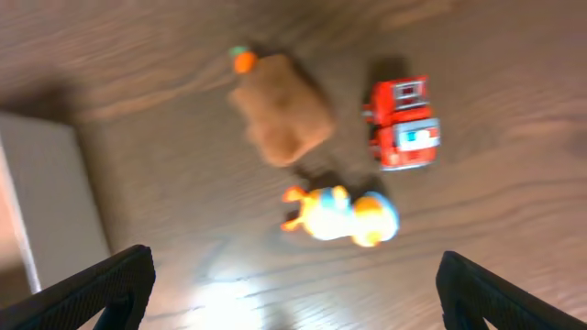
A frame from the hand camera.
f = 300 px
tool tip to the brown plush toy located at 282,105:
21.6 cm
